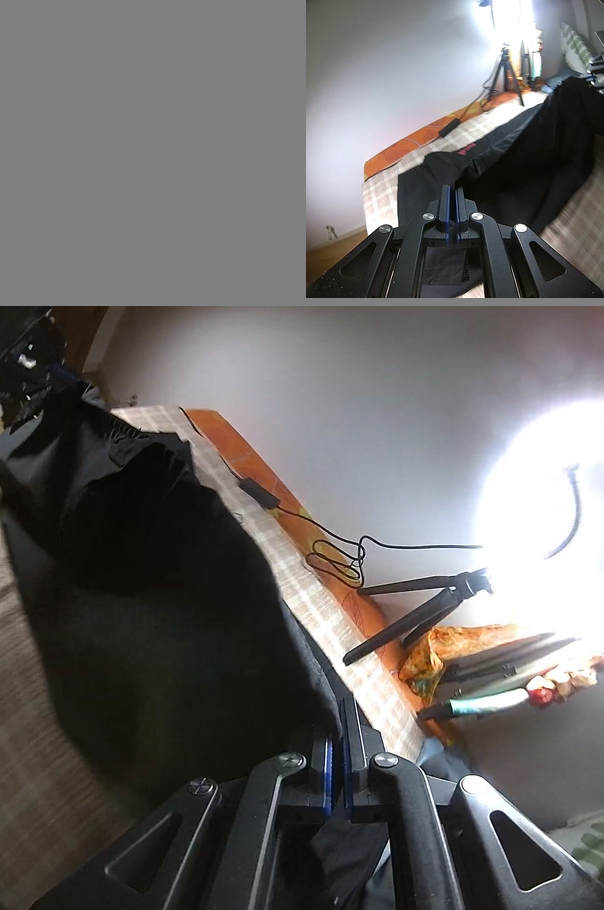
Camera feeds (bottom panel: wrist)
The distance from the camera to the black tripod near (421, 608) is 317 millimetres.
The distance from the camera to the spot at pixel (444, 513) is 327 millimetres.
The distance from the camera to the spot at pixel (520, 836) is 34 millimetres.
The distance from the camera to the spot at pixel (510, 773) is 391 millimetres.
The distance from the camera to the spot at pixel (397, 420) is 300 millimetres.
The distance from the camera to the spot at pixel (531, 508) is 232 millimetres.
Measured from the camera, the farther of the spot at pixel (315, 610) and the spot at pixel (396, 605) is the spot at pixel (396, 605).
